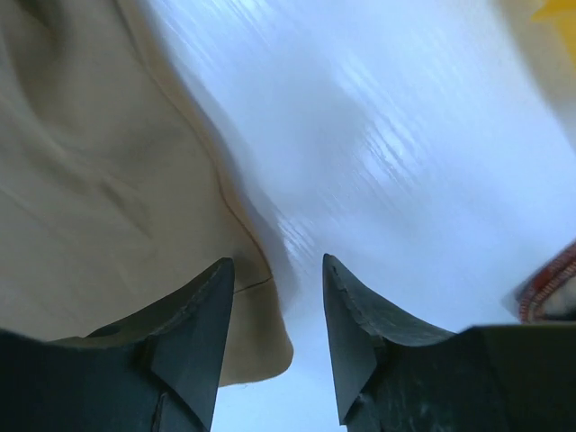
From the wrist camera view, how far is the shallow yellow plastic tray located at (559, 15) from the fingertips?
About 14.2 cm from the shallow yellow plastic tray located at (559, 15).
